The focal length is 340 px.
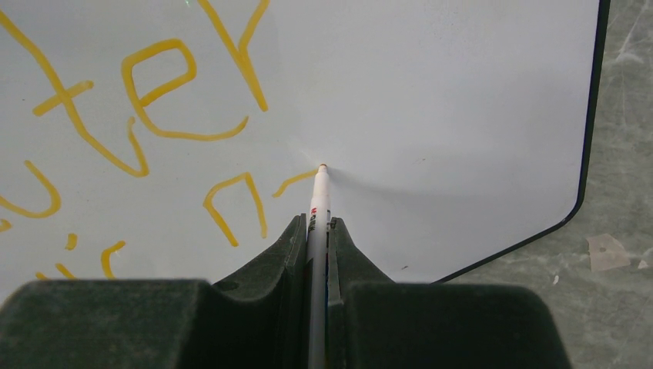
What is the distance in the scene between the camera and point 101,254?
188 millimetres

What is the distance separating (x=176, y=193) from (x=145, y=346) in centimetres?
16.4

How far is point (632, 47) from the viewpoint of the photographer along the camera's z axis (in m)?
0.322

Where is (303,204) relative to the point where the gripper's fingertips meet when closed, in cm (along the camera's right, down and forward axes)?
(-1.2, -0.6, 5.3)

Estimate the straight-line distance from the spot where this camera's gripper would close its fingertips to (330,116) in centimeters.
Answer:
6.0

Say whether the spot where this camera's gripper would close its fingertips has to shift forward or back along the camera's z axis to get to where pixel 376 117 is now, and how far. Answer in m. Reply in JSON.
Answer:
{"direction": "forward", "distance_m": 0.032}

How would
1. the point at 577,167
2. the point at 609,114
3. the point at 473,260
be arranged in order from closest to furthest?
the point at 577,167
the point at 473,260
the point at 609,114

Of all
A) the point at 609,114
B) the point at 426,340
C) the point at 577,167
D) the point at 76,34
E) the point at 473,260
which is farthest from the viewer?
the point at 609,114

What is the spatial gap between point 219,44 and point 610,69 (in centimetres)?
36.7

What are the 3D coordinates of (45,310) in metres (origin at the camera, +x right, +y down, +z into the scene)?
(-0.028, 0.012, 0.032)

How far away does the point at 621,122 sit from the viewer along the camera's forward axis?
31.1 cm

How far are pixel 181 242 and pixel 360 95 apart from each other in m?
0.134

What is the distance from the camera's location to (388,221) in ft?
0.741

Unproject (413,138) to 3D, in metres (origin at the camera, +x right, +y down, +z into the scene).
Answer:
(0.047, -0.026, 0.193)

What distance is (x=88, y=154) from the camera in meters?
0.158

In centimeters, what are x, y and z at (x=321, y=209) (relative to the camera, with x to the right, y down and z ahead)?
(-0.5, 1.2, 15.4)

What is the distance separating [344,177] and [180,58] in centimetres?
10.5

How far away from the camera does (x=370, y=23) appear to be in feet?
0.530

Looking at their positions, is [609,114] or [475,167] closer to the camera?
[475,167]

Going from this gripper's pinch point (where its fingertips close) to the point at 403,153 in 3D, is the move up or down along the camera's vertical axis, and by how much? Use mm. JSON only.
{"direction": "up", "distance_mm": 36}

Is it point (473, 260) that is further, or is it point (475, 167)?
point (473, 260)

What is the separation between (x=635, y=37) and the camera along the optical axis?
1.063 feet

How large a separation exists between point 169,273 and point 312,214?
115 millimetres

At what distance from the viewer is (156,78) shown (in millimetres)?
149

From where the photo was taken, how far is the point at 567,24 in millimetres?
185

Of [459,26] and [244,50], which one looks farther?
[459,26]
